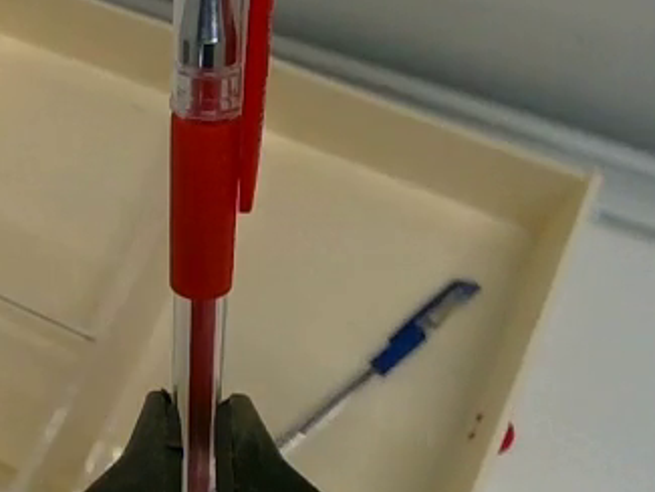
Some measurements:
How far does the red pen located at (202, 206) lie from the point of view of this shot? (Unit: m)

0.108

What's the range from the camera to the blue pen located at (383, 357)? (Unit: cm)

37.8

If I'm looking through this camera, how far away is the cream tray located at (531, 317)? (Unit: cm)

35.0

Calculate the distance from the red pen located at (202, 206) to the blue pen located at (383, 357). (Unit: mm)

280

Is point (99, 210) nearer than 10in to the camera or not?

no

